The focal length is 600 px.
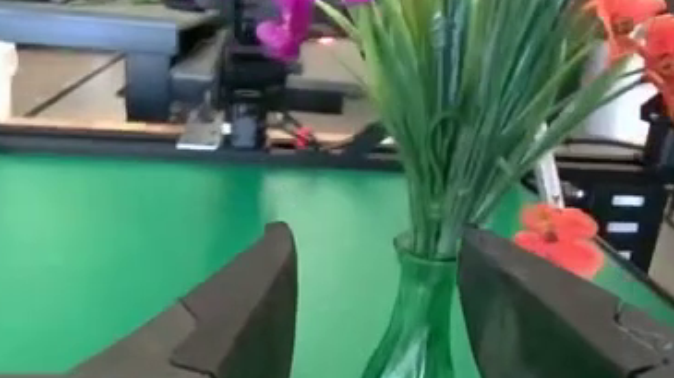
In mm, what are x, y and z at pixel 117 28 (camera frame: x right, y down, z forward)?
(-367, -268, 974)

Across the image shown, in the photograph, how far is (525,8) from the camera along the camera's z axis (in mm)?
233

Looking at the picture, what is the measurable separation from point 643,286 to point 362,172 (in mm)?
346

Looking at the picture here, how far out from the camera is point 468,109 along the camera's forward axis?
0.25m

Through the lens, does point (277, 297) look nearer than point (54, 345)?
Yes

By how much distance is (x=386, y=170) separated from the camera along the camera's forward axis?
2.573 ft

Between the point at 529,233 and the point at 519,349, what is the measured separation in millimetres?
200

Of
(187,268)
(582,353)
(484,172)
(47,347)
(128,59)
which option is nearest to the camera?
(582,353)

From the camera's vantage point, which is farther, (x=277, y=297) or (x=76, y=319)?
(x=76, y=319)

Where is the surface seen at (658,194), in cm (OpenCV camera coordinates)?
(45.8, 0.7, 85.9)

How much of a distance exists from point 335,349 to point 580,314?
0.36 meters

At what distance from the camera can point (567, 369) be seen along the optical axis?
0.231ft

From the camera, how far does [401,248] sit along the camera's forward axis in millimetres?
279

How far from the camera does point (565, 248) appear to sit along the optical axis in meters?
0.26

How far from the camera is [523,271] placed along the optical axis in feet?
0.28

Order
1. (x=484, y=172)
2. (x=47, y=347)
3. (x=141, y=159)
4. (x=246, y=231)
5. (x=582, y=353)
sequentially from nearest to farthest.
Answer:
(x=582, y=353)
(x=484, y=172)
(x=47, y=347)
(x=246, y=231)
(x=141, y=159)

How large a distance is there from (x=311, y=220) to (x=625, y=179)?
48.2 centimetres

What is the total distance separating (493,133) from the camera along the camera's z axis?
25.5 cm

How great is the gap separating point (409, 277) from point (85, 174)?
1.679 ft

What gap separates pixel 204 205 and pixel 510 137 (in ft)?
1.40

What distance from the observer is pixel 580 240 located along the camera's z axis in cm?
26.4

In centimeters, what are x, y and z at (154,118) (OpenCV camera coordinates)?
(-31.9, -12.3, 103.3)
